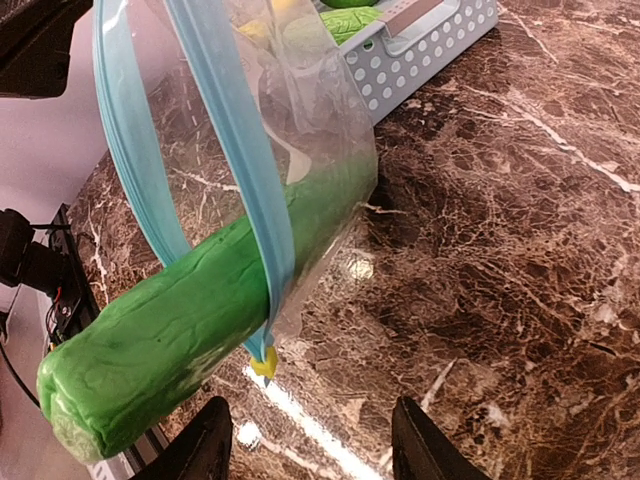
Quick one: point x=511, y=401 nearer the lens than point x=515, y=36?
yes

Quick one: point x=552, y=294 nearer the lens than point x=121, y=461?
yes

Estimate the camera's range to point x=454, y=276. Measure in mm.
approximately 183 millimetres

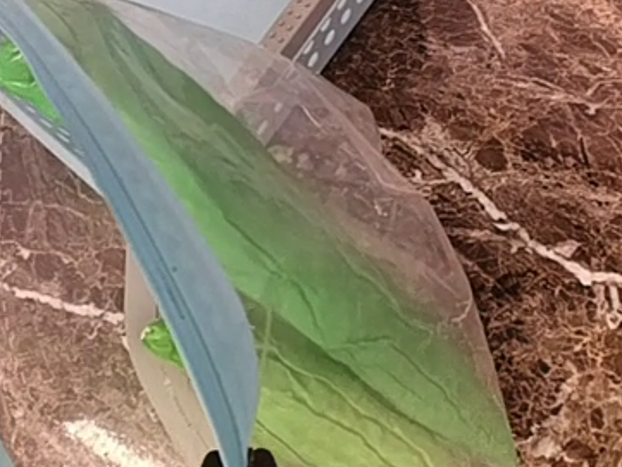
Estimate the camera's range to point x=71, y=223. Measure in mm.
approximately 328 millimetres

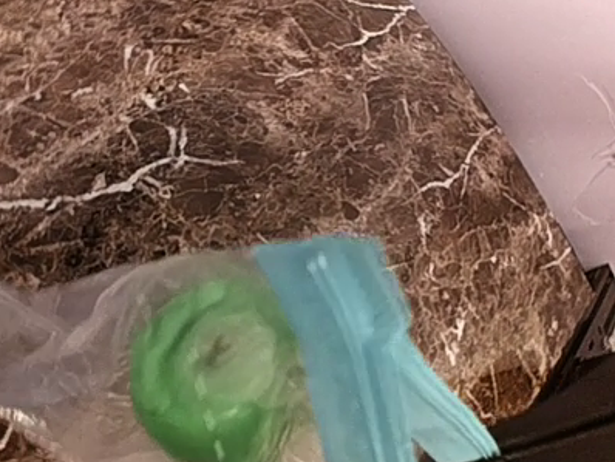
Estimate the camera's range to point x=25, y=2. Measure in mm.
approximately 319 millimetres

